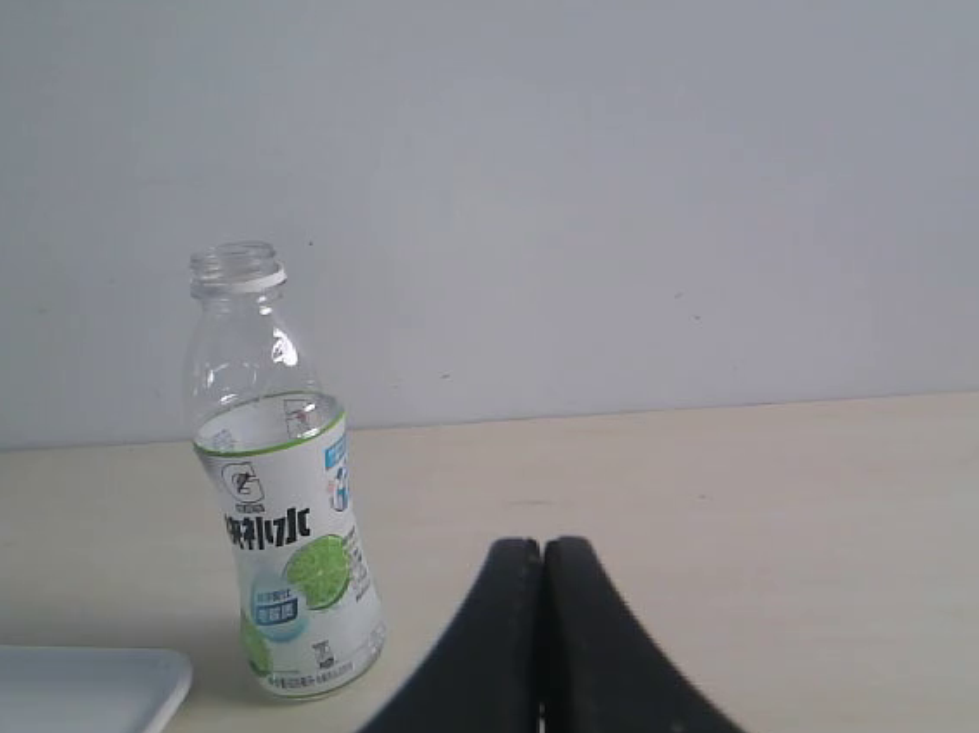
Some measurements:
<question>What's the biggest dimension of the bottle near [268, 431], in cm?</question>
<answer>23.1 centimetres</answer>
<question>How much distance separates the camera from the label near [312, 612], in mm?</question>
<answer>427 millimetres</answer>
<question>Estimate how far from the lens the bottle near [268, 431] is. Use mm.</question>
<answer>395 millimetres</answer>
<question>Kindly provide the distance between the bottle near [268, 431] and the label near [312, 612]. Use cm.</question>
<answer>9.9 centimetres</answer>
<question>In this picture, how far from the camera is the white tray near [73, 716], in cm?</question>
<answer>44.1 centimetres</answer>
